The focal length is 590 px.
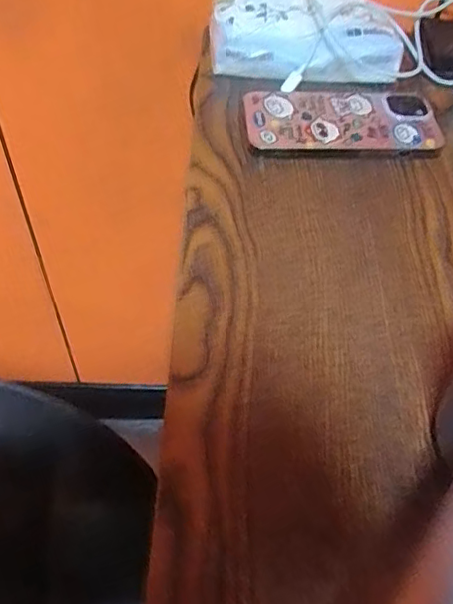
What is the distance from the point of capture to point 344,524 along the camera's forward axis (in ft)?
0.857

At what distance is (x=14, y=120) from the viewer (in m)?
0.629

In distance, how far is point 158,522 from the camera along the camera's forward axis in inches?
10.16

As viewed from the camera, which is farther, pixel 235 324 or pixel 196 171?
pixel 196 171

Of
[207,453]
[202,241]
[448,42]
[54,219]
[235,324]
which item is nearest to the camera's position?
[207,453]

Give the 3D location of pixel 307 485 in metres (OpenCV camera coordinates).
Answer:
(0.038, 0.087, 0.273)

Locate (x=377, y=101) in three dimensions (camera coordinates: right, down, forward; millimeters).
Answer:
(116, -154, 450)

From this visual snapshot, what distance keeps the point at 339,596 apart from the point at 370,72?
386 mm

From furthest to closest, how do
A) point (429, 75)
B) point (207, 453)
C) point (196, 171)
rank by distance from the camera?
point (429, 75) → point (196, 171) → point (207, 453)

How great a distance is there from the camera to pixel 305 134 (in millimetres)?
420

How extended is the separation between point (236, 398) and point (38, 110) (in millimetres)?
451

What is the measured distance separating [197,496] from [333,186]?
9.18 inches

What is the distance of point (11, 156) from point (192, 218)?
1.207 ft

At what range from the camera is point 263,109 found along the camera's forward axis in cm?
43.3

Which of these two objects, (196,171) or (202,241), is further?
(196,171)

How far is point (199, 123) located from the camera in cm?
44.3

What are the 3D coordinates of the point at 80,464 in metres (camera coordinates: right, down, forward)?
(-0.119, 0.133, 0.481)

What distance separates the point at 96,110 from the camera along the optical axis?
24.94 inches

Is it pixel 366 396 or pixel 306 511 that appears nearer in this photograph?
pixel 306 511

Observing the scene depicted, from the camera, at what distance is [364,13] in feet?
1.545

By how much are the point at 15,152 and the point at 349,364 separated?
1.628ft

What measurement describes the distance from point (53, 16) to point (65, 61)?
0.050 meters

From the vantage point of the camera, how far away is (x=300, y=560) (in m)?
0.252
